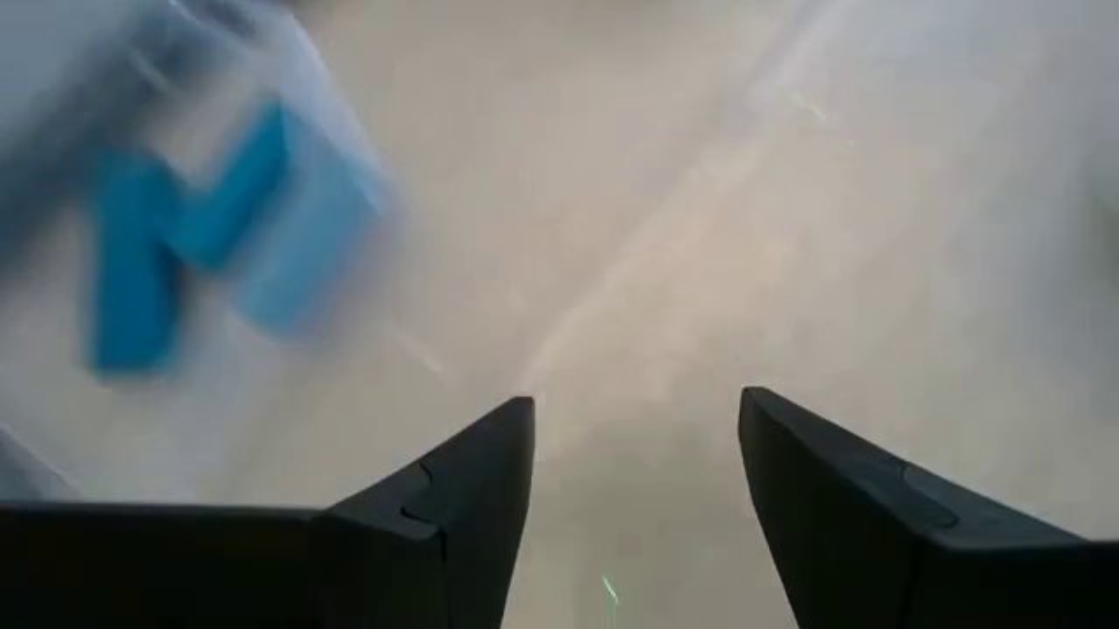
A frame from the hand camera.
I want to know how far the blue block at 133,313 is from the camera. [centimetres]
Around 21.8 cm
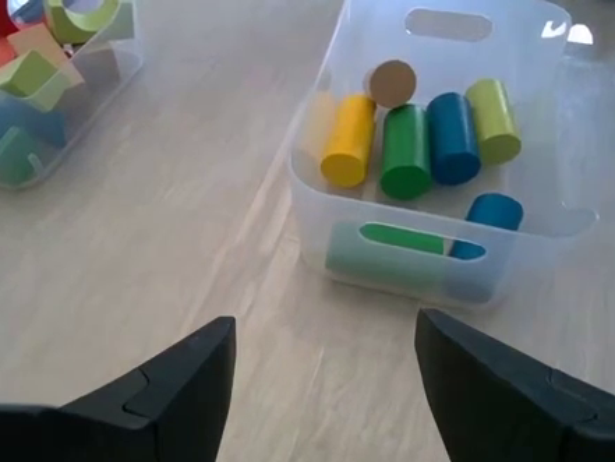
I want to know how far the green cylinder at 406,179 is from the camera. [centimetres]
Around 27.7 cm
